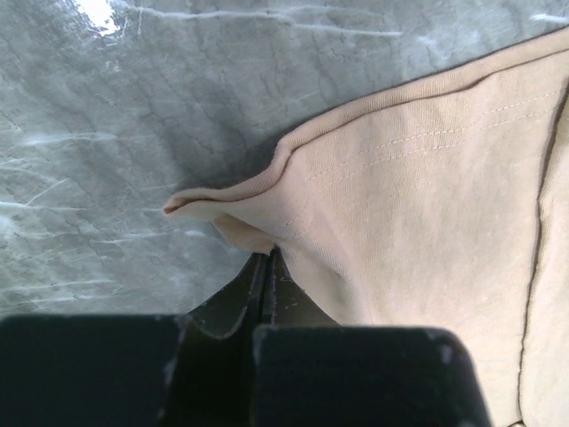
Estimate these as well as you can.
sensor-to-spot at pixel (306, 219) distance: 0.141 m
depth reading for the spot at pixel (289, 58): 0.110 m
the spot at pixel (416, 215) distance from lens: 0.162 m
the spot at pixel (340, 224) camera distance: 0.153 m
